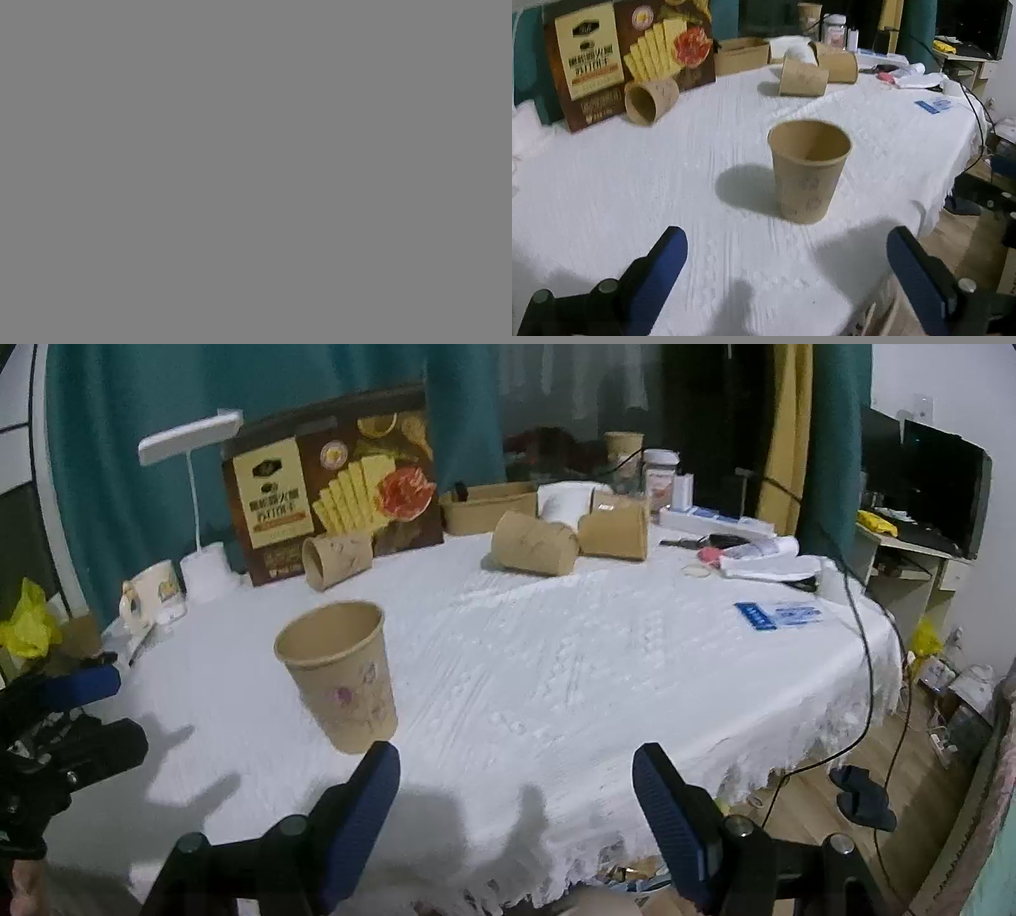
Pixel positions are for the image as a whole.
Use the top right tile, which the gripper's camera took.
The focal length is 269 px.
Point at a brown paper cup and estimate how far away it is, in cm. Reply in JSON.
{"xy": [809, 169], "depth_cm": 21.1}
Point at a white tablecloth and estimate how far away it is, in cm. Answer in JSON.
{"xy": [702, 198], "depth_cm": 28.9}
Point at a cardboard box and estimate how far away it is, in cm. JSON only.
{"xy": [743, 55], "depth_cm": 60.0}
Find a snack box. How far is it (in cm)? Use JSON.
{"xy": [631, 44], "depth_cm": 40.1}
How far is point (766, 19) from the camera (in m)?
1.371
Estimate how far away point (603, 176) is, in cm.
30.5
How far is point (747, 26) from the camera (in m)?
1.183
